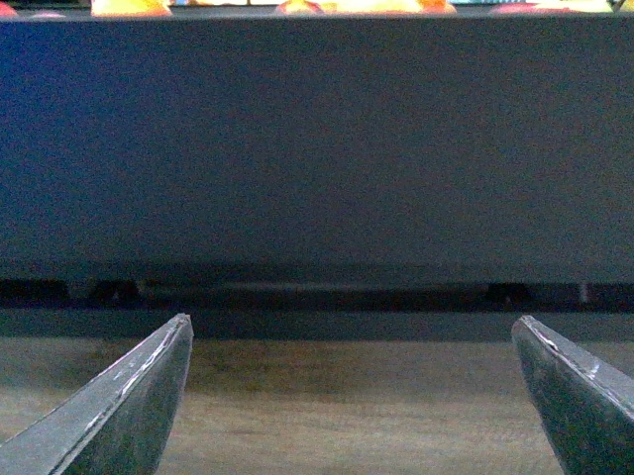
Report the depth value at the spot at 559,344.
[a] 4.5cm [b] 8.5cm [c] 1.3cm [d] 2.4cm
[b]
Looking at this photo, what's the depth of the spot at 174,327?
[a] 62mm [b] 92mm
[b]
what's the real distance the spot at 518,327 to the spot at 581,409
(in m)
0.026m.
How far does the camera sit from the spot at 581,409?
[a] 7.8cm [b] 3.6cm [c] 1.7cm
[a]
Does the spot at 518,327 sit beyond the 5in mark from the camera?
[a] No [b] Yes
[a]
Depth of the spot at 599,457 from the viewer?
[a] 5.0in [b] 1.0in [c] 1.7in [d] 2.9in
[d]
